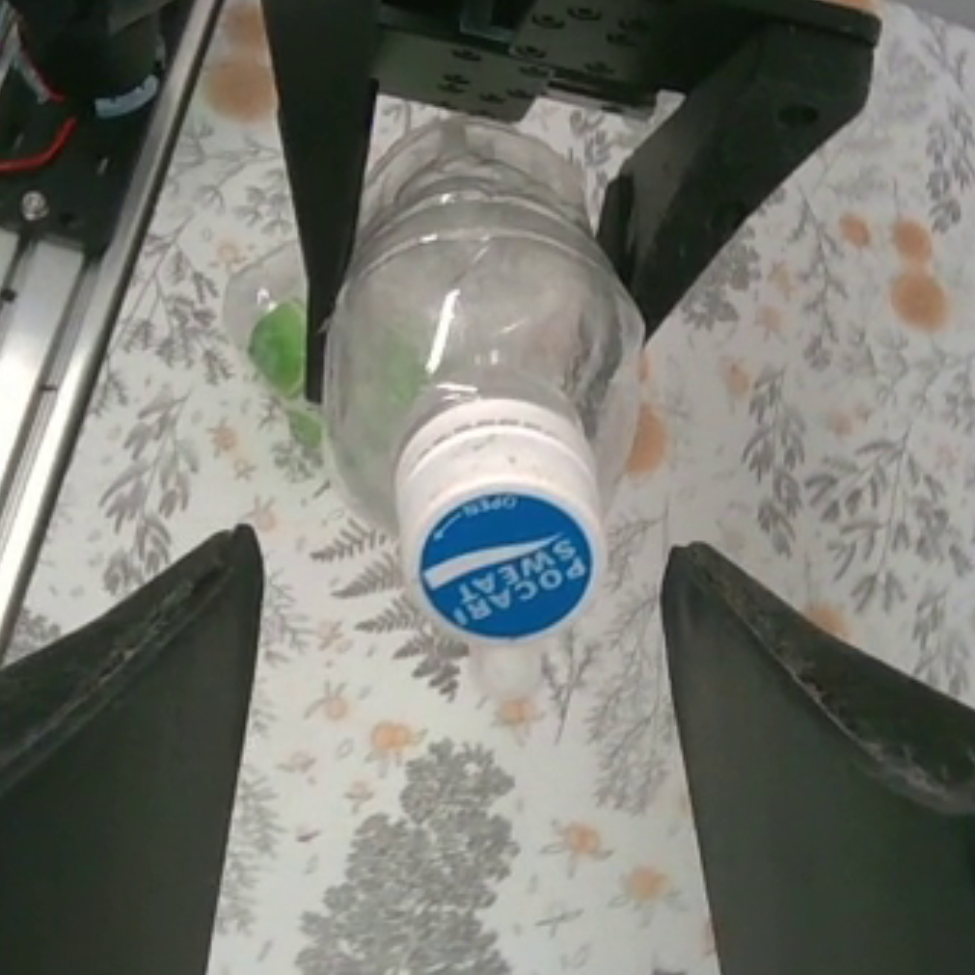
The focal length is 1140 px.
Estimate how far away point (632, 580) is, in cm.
55.7
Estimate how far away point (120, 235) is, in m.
0.547
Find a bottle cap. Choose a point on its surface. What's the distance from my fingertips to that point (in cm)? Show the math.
Where the fingertips would meet: pixel (461, 567), depth ≈ 14.9 cm
Bottle cap: pixel (499, 490), depth ≈ 15.6 cm
Ahead = object depth - fingertip depth = 15.6 - 14.9 = 0.7 cm
Right of the fingertips ≈ 0.5 cm
Down from the fingertips ≈ -1.0 cm
Straight-line distance = √(ahead² + right² + down²) = √(0.7² + 0.5² + (-1.0)²) = 1.3 cm
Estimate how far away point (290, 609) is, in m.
0.505
